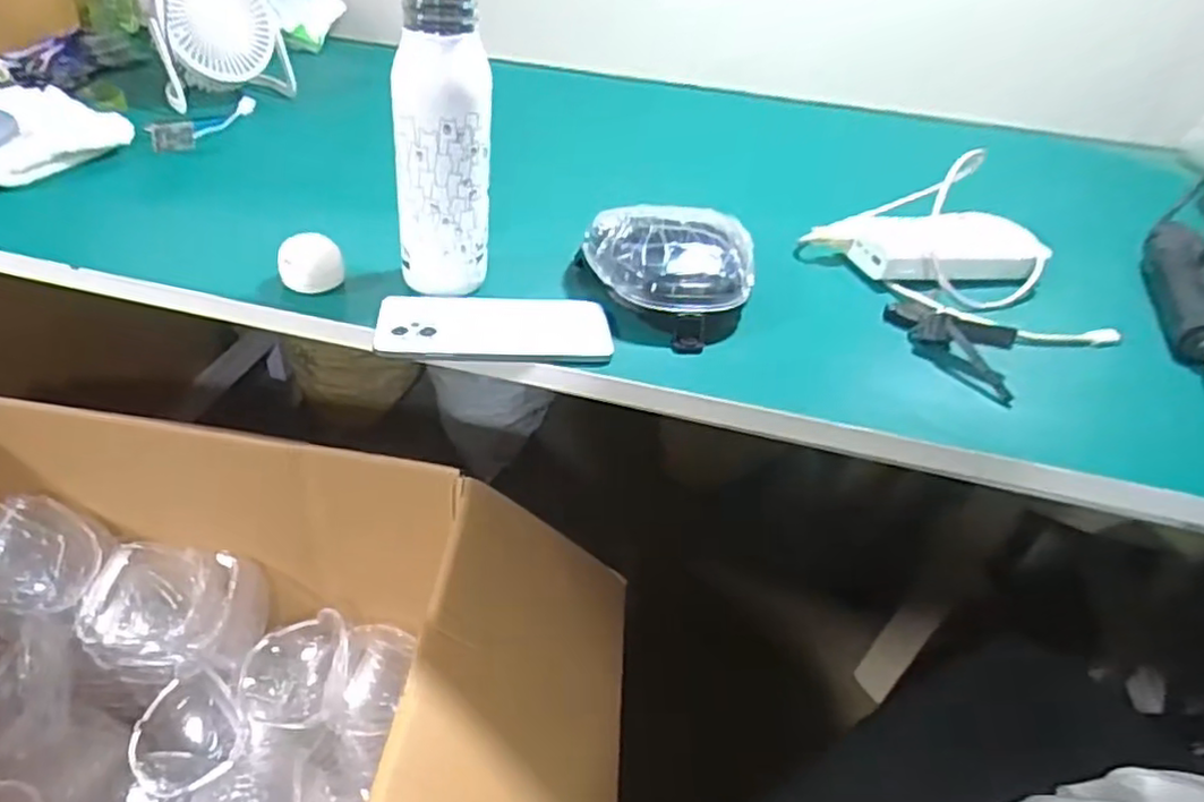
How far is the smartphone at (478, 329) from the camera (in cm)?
51.3
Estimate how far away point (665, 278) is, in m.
0.501
